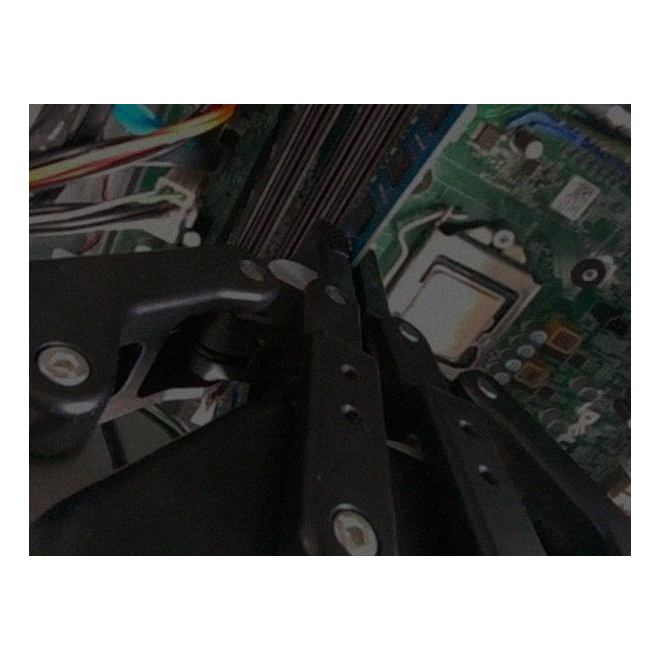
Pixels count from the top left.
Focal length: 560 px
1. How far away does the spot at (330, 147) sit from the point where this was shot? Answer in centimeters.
In this image, the depth of the spot at (330, 147) is roughly 17.6 cm.
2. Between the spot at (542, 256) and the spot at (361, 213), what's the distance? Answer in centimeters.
The spot at (361, 213) lies at a distance from the spot at (542, 256) of about 7.5 cm.
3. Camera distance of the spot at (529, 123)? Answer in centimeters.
Looking through the camera, the spot at (529, 123) is about 16.5 cm away.
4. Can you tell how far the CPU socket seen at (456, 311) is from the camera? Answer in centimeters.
Along the camera's viewing axis, the CPU socket seen at (456, 311) is 20.9 cm out.
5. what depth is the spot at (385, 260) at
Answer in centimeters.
The estimated depth of the spot at (385, 260) from the camera is 20.4 cm.
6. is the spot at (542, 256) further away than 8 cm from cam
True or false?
true
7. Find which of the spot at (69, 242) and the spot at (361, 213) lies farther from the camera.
From the camera's viewpoint, the farther of the spot at (69, 242) and the spot at (361, 213) is the spot at (69, 242).
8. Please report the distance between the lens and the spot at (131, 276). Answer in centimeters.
The range from the camera to the spot at (131, 276) is 9.5 cm.
